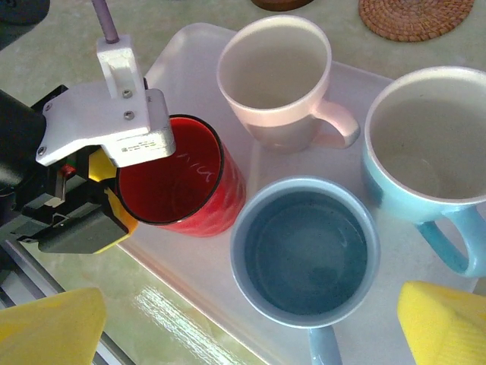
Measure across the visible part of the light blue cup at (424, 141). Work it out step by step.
Physical span ≈ 11.5 cm
Edge pixels: (424, 68), (424, 238)
Apparent span = 238 − 68 = 170 px
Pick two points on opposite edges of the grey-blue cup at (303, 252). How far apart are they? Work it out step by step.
Physical span ≈ 9.0 cm
Edge pixels: (276, 322), (332, 182)
Apparent span = √((332 − 276)² + (322 − 182)²) = 151 px
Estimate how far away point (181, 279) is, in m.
0.280
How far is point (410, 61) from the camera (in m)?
0.290
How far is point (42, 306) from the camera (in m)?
0.078
